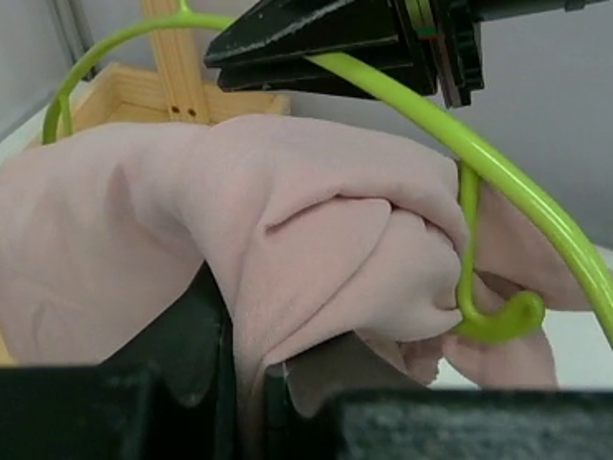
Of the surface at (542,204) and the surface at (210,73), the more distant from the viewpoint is the surface at (210,73).
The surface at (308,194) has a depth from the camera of 11 centimeters.
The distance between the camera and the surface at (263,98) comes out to 68 centimeters.
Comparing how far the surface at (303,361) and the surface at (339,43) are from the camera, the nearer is the surface at (303,361).
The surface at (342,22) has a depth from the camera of 23 centimeters.
